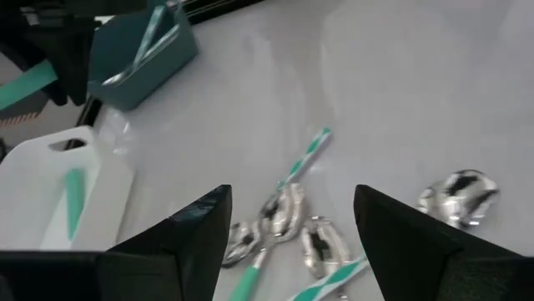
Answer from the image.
Let me know the depth of the mint-green handle located at [244, 288]. Give it in mm.
About 235 mm from the camera.
Give the vertical distance between the gripper's pointing direction and the mint-green handle located at [244, 288] in the hand-mounted camera view. Give it in mm.
About 136 mm down.
By how much, and which way, is the mint-green handle located at [244, 288] off to the side of the gripper? Give it in mm.
Looks like 32 mm to the left.
